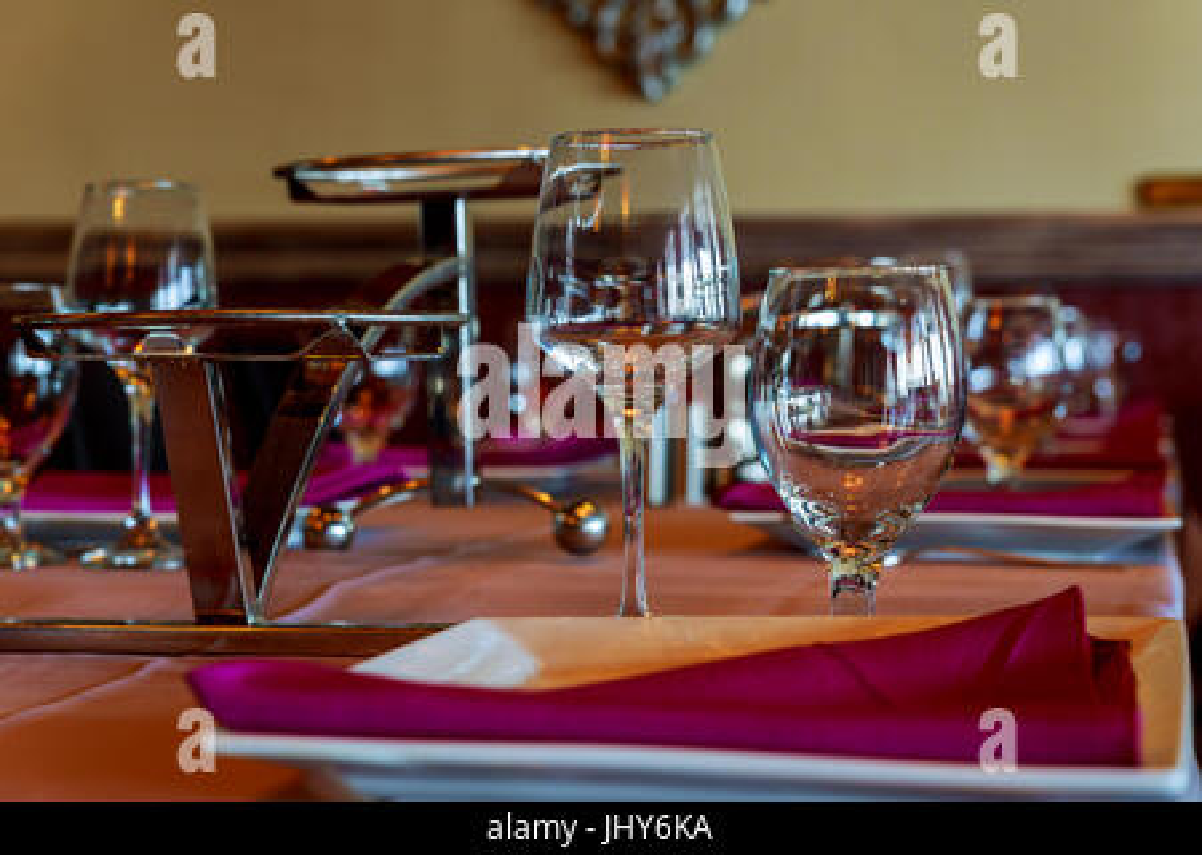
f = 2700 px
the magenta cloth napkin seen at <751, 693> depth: 0.89 m
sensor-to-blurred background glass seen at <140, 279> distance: 1.38 m
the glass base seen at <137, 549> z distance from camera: 1.37 m
